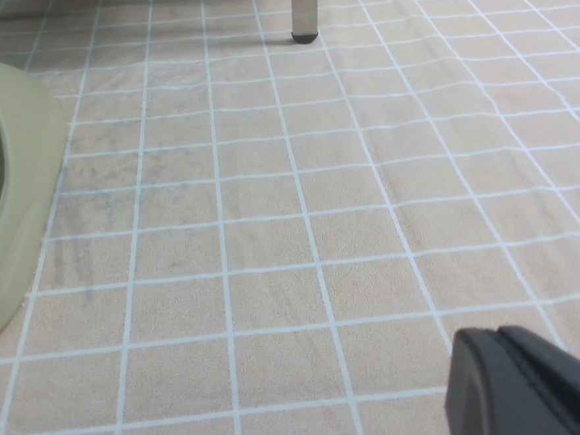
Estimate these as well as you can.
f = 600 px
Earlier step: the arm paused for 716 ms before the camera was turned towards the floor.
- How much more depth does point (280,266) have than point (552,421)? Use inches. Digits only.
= 8.7
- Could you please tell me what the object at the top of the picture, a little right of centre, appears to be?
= A leg with a dark foot
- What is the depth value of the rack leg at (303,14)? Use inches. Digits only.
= 19.2
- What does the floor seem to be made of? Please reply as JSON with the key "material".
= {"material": "tile, probably ceramic"}
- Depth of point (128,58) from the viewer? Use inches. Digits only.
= 19.2
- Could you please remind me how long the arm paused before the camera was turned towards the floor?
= The arm paused for 716 ms.
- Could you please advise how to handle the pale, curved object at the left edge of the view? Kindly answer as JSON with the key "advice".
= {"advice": "Approach it slowly and avoid bumping its rounded side, as only part of it is in view; move the camera to see the rest before trying to grip it."}
